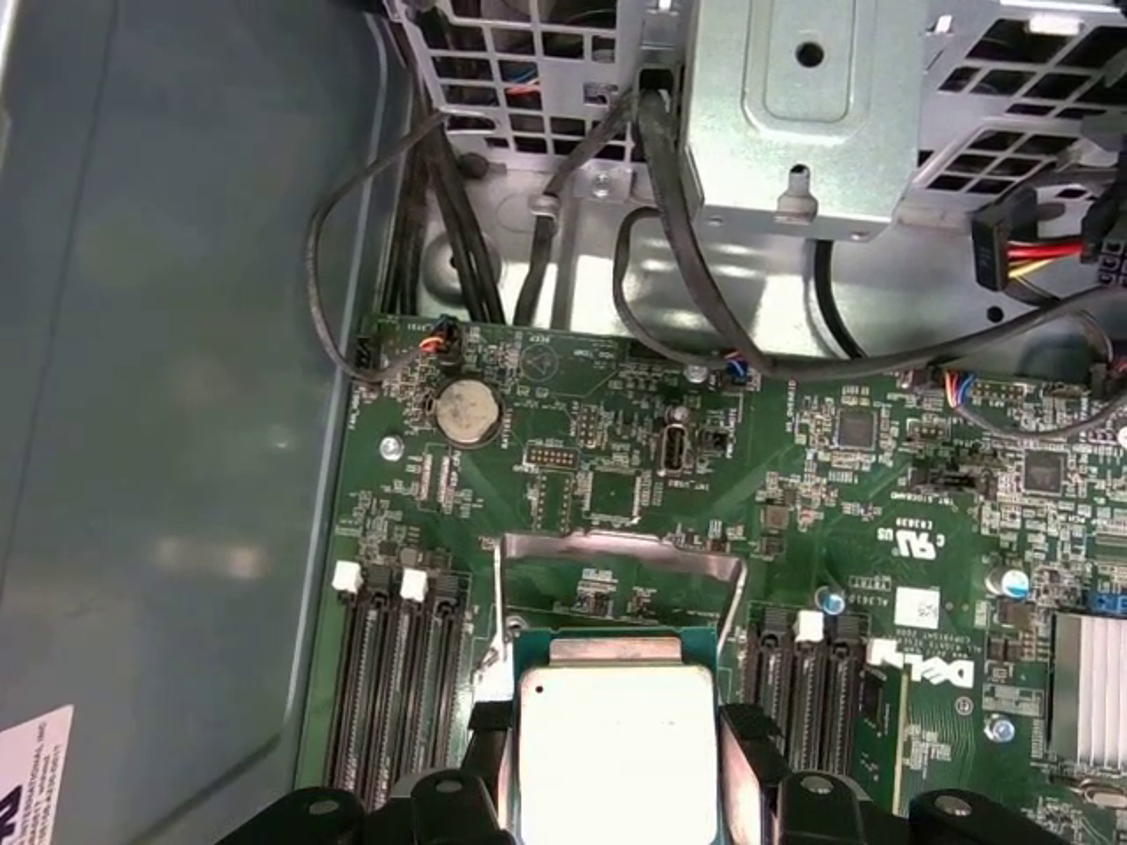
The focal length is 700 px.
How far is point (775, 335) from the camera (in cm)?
23.7
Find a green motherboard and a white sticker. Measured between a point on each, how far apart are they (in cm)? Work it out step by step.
Green motherboard: pixel (944, 541), depth ≈ 21.4 cm
White sticker: pixel (918, 606), depth ≈ 21.3 cm
Gap across the image ≈ 2.2 cm
Depth gap = 21.4 - 21.3 = 0.1 cm
Straight-line distance = √(gap across the image² + depth gap²) = √(2.2² + 0.1²) = 2.2 cm
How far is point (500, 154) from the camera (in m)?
0.24
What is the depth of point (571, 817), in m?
0.14
